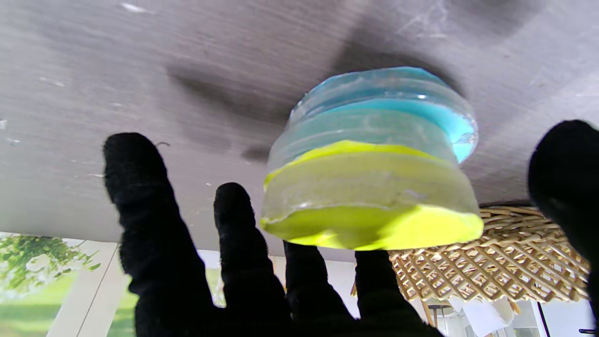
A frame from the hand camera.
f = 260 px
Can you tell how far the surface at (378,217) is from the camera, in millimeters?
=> 86 mm
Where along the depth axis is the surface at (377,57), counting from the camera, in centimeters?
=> 9.3 cm
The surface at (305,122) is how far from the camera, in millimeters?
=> 100 mm
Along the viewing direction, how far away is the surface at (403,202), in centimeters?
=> 7.7 cm
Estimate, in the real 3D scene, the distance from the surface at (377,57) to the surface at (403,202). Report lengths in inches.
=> 2.1 in
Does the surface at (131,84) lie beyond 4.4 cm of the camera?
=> yes
